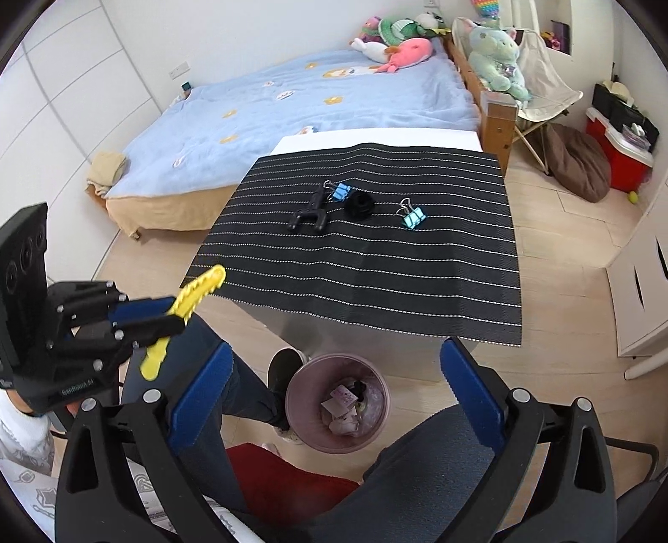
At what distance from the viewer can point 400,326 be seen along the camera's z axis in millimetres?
231

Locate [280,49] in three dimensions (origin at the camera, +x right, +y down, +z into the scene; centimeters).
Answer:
(-33.7, -140.0, 117.0)

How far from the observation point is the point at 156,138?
1.077 m

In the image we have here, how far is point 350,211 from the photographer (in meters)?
0.308

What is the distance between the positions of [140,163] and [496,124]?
4.930 ft

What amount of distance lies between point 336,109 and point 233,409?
0.802m

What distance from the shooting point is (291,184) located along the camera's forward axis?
0.390m

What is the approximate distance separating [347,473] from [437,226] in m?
0.637

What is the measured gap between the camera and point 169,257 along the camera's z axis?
1159 mm

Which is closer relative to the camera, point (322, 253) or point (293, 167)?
point (322, 253)

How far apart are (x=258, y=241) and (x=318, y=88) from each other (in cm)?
87.1

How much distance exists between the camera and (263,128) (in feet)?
2.346

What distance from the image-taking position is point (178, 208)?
34.20 inches

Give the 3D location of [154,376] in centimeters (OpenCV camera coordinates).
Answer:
(-13.4, 7.9, 14.8)

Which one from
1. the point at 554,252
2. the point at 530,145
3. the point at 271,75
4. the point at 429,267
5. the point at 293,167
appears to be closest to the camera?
the point at 429,267

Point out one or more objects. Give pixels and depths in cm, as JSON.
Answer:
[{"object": "desk", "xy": [377, 139], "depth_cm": 40.6}]

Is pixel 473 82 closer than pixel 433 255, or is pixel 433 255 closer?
pixel 433 255

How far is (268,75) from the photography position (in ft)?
3.950
